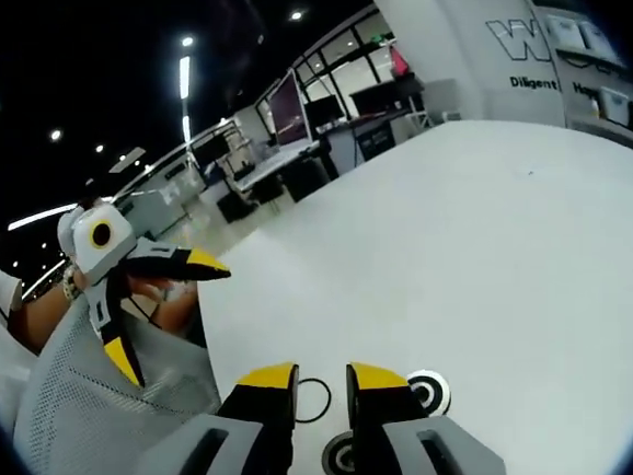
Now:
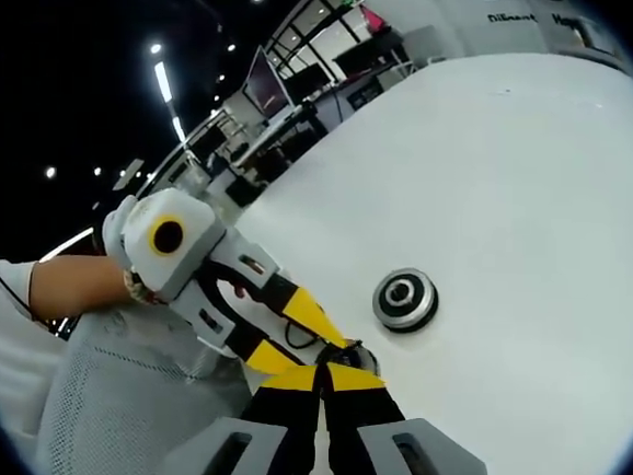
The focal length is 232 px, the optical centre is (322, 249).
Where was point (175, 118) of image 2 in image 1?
[186, 117]
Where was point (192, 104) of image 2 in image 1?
[206, 107]
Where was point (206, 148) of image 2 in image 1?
[208, 155]
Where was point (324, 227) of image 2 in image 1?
[332, 291]
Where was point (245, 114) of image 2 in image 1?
[253, 130]
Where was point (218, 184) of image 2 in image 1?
[211, 194]
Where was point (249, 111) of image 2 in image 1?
[257, 127]
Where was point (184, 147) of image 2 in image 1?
[187, 148]
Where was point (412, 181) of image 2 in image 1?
[433, 261]
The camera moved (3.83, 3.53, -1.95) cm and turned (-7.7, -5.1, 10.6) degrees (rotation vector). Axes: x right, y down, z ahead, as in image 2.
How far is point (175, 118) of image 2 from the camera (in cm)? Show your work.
Same point in image 1: (186, 117)
Lens distortion: too large to triangulate
Estimated depth ≈ 333.3 cm
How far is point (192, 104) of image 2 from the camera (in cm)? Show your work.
Same point in image 1: (206, 107)
Lens distortion: too large to triangulate
Estimated depth ≈ 341.7 cm
